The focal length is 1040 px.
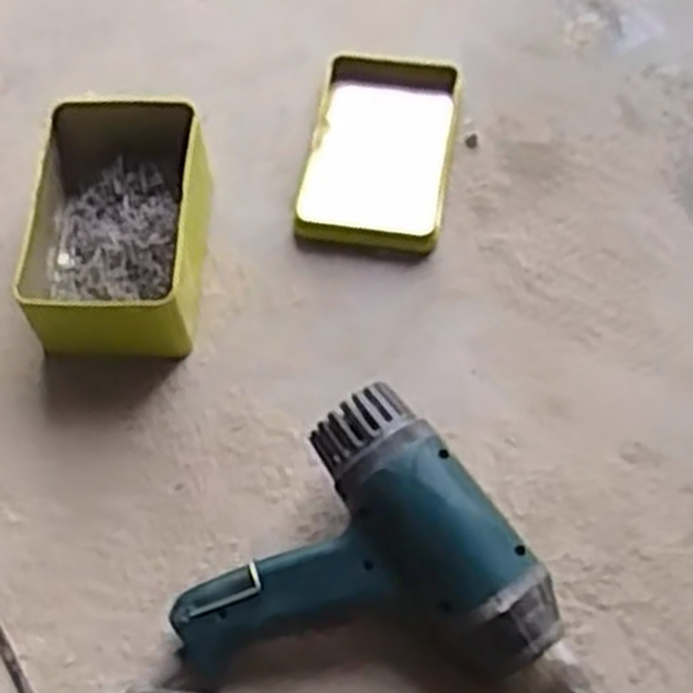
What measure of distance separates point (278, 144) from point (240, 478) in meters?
0.23

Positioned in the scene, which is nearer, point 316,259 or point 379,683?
point 379,683

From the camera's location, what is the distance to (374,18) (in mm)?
725

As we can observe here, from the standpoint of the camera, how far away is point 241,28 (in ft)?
2.36

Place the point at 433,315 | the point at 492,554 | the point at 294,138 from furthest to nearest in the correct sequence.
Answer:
the point at 294,138
the point at 433,315
the point at 492,554

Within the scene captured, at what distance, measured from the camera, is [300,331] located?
610 millimetres

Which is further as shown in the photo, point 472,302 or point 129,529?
point 472,302

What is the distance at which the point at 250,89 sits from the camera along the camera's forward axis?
2.276ft

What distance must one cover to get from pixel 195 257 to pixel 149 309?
0.06 meters

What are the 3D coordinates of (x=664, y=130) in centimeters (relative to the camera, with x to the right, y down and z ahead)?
(20.2, -13.7, 67.8)

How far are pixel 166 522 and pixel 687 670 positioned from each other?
27.7cm

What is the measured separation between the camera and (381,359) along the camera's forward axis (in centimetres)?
59.9

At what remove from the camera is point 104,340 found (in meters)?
0.59

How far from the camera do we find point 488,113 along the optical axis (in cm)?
68.9

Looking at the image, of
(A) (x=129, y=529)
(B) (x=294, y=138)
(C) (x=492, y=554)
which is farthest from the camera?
(B) (x=294, y=138)

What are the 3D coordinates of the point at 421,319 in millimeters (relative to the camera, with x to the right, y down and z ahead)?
(44, -15, 613)

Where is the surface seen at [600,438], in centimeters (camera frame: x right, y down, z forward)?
(13.9, 5.0, 57.4)

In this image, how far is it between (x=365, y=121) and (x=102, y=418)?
0.859ft

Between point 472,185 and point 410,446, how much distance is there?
22.0 centimetres

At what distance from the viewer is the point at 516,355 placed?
600 millimetres

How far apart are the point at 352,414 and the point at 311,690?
0.14 m

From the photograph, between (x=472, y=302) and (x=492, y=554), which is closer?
(x=492, y=554)

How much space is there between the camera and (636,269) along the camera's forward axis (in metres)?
0.63
